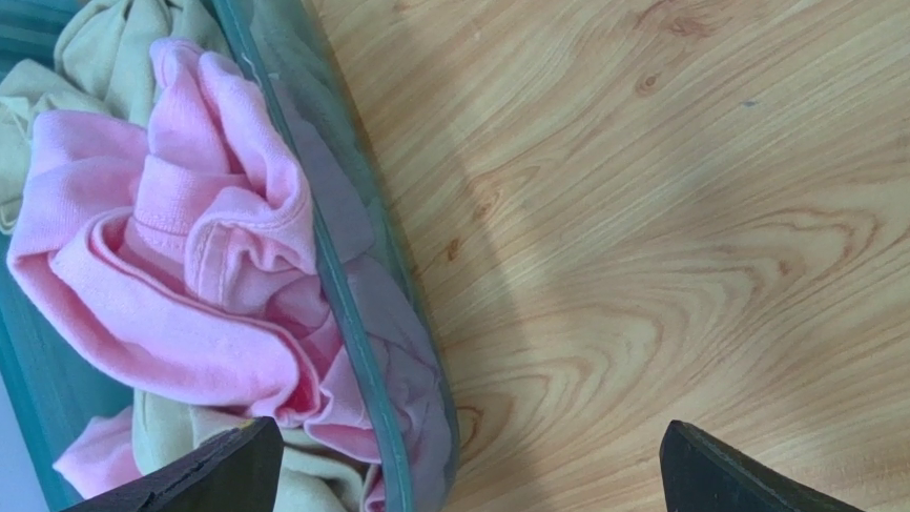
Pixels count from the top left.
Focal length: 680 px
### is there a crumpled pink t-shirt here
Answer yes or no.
Yes

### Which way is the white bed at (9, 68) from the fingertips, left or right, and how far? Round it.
There isn't a white bed in this view.

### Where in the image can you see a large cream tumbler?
I don't see the large cream tumbler anywhere in the frame.

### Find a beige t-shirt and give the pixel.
(117, 41)

